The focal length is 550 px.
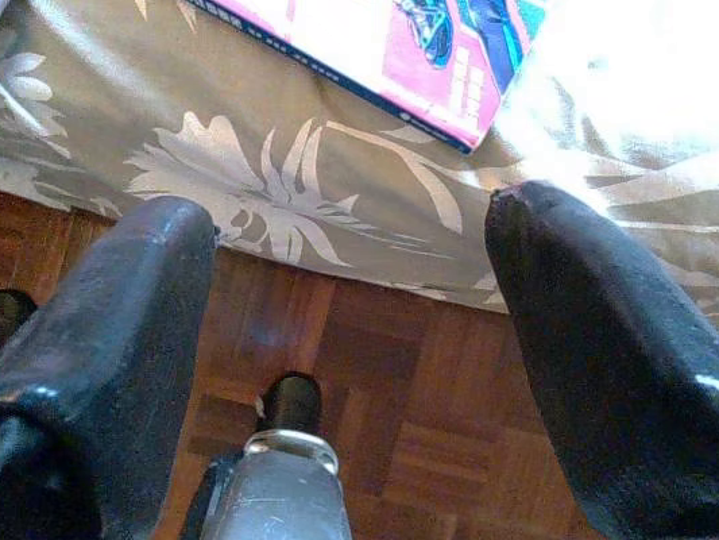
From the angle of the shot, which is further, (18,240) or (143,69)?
(18,240)

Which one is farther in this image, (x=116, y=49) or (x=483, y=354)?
(x=483, y=354)

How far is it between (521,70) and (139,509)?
274 mm

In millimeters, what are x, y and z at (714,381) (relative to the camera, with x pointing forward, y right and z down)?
(56, 37, 12)

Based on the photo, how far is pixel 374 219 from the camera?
0.37m

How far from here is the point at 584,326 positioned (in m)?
0.07

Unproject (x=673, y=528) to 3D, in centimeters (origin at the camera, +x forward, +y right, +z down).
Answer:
(6.0, 3.6, 2.9)

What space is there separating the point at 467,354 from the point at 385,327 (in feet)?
0.38

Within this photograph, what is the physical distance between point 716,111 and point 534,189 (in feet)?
0.86

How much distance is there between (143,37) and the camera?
0.26 metres

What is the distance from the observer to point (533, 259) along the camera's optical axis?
0.277 feet

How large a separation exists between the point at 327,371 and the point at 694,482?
0.64 m

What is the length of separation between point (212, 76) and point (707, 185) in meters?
0.27

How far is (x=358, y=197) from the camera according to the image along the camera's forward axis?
1.125ft

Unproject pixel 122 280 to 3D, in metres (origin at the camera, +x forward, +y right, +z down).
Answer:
(0.064, -0.029, 0.001)

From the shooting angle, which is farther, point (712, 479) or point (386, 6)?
point (386, 6)

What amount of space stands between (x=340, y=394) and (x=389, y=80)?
49.0 centimetres

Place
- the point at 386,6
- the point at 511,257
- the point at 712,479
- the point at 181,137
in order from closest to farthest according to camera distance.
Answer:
the point at 712,479, the point at 511,257, the point at 386,6, the point at 181,137

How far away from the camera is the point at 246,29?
0.26 m

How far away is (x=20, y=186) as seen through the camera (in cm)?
51.2

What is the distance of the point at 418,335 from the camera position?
0.70m

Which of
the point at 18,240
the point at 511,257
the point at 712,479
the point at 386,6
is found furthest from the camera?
the point at 18,240

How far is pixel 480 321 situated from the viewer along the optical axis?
712 mm
